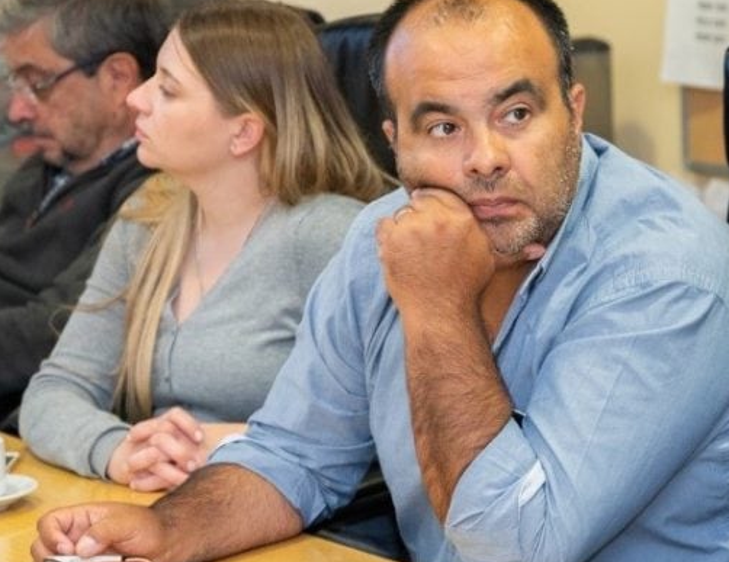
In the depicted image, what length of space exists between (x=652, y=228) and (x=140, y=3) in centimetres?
275

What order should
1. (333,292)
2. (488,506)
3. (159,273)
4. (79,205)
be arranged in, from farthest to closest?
(79,205) → (159,273) → (333,292) → (488,506)

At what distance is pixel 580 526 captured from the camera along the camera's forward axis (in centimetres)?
309

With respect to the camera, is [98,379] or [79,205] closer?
[98,379]

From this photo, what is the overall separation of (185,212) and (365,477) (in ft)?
2.22

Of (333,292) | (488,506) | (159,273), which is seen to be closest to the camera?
(488,506)

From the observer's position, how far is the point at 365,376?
3.74 m

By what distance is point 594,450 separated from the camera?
3100 millimetres

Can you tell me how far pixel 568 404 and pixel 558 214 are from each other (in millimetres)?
298

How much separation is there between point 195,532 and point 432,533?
13.6 inches

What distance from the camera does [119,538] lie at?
336 cm

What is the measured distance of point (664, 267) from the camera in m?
3.21

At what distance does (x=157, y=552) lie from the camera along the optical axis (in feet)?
11.0

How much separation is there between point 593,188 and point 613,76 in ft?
11.3

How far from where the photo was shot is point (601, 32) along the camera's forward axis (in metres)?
6.91

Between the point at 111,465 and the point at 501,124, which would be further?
the point at 111,465

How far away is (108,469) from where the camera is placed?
4109 millimetres

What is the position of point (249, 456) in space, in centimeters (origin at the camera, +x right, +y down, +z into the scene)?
(-13, 20, 373)

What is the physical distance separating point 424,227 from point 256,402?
1.20 meters

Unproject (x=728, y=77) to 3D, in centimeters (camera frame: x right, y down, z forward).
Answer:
(43, -24, 388)

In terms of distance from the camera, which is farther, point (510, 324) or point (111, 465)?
point (111, 465)

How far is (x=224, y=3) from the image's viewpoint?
15.7ft

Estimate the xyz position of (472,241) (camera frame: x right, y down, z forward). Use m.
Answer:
(0.11, -0.04, 3.40)
